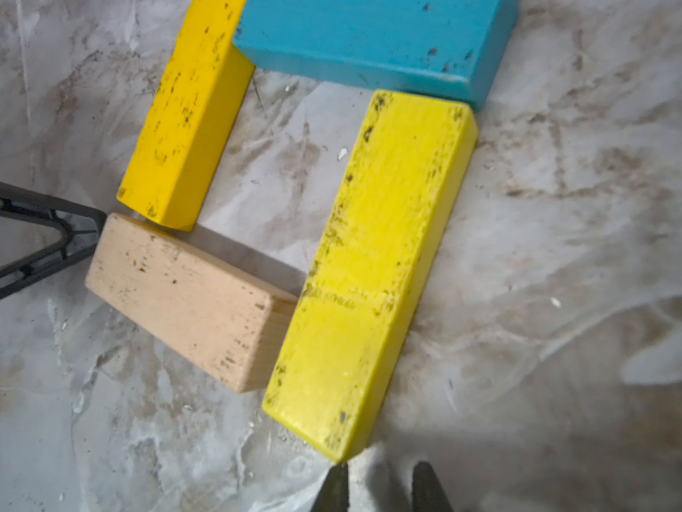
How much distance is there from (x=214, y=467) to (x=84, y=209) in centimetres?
10.9

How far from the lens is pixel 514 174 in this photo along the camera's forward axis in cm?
9.6

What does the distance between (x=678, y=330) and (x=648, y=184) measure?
31 mm

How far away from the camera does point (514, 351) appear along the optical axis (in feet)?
0.29

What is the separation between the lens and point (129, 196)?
153mm

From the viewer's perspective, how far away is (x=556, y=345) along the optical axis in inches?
3.29

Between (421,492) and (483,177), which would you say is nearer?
(421,492)

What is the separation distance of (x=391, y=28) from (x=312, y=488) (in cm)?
12.4

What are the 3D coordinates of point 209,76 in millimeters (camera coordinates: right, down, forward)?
(-45, -59, 141)

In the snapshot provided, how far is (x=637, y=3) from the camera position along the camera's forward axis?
0.286 ft

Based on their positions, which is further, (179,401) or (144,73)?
(144,73)

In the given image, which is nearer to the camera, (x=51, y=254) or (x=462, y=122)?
(x=462, y=122)

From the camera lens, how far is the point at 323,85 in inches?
5.26

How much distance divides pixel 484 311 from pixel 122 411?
0.14 metres

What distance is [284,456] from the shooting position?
0.12 m

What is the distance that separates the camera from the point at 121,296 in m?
0.15

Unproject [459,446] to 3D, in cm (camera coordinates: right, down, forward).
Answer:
(3.0, 4.5, 9.1)
